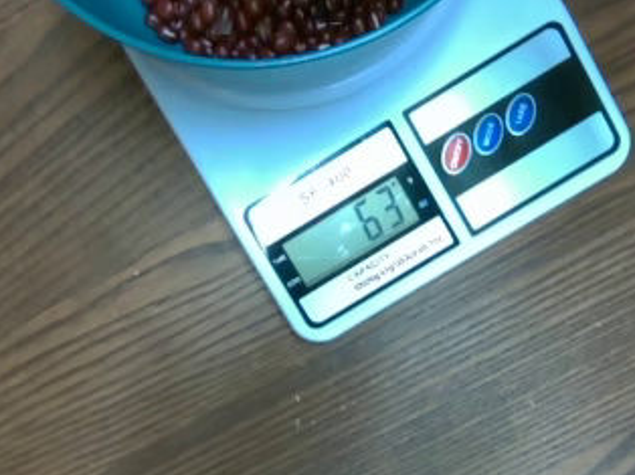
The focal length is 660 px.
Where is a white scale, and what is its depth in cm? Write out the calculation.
Pixel: (371, 180)
Edge pixels: (218, 203), (559, 0)
Span in pixels = √((559 − 218)² + (203 − 0)²) = 397 px
True span ≈ 15.1 cm
Distance from the camera = focal length × true span ÷ span in pixels = 660 × 15.1 ÷ 397 = 25.1 cm
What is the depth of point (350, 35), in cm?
22.7
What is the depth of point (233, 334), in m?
0.281
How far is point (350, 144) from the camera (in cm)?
25.5
